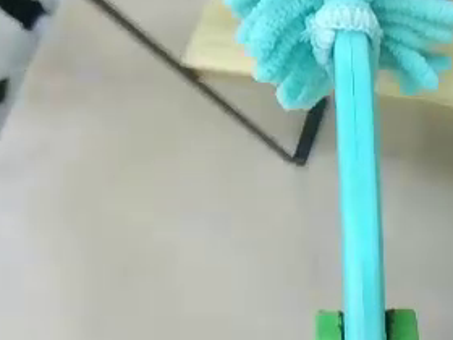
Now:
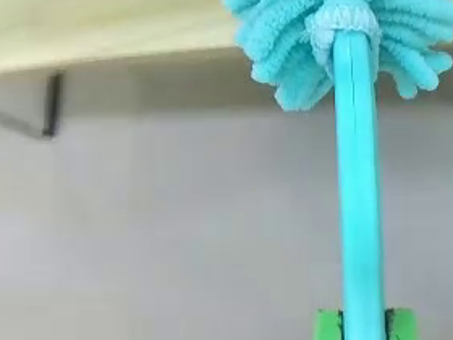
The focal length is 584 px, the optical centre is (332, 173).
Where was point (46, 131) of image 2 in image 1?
[297, 155]
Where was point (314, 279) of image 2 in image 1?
out of view
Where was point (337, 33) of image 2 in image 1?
moved
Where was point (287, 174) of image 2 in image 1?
out of view
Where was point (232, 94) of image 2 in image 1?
out of view
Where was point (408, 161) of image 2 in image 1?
out of view
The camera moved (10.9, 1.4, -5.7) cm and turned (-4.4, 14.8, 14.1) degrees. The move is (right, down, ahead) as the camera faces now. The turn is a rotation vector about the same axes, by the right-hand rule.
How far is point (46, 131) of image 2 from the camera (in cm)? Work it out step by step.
Same point in image 1: (297, 155)
Lens distortion: too large to triangulate
Estimated depth: about 49.3 cm
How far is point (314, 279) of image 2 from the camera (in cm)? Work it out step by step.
Same point in image 1: out of view, so can't triangulate
Estimated depth: about 43.2 cm
